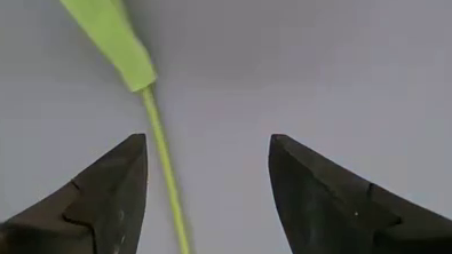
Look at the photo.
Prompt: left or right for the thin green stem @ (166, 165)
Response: left

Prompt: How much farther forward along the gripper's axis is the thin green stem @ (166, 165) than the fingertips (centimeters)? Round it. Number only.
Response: 7

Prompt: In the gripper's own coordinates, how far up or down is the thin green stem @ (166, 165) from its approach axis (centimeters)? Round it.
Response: 5 down

